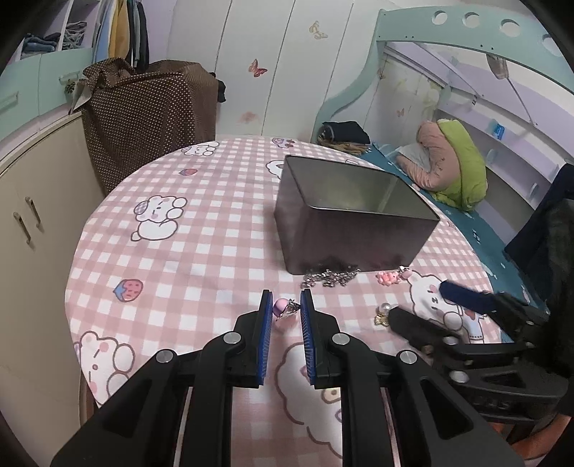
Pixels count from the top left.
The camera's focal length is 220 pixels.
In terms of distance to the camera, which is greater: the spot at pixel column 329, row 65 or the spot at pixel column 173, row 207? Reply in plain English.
In terms of distance to the camera, between the spot at pixel column 329, row 65 and the spot at pixel column 173, row 207 the larger belongs to the spot at pixel column 329, row 65.
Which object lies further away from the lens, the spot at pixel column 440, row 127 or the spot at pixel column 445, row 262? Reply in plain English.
From the camera's viewpoint, the farther of the spot at pixel column 440, row 127 and the spot at pixel column 445, row 262 is the spot at pixel column 440, row 127.
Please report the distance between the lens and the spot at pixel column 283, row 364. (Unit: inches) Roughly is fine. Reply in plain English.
The spot at pixel column 283, row 364 sits 5 in from the camera.
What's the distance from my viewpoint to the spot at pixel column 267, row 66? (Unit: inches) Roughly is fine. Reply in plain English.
The spot at pixel column 267, row 66 has a depth from the camera of 45 in.
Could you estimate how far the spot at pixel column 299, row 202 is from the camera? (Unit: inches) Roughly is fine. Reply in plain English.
From the look of it, the spot at pixel column 299, row 202 is 6 in from the camera.
